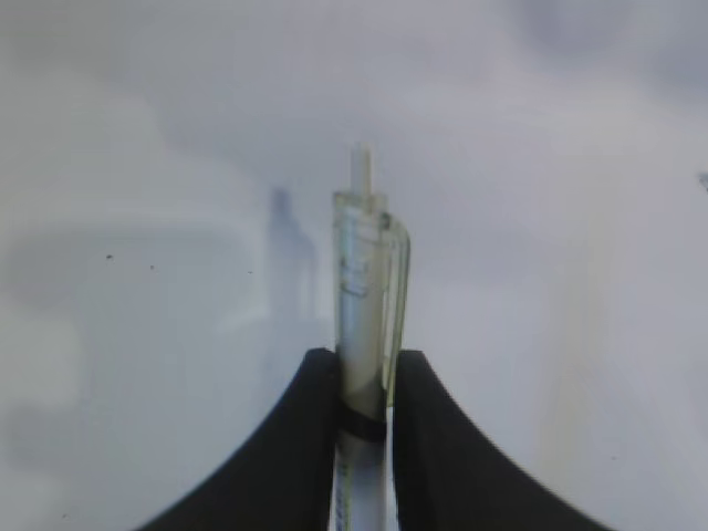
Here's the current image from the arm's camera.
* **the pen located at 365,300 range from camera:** 10.7 cm
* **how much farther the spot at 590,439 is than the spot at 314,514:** 11.9 cm
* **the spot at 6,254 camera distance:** 19.9 cm
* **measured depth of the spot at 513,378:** 19.0 cm
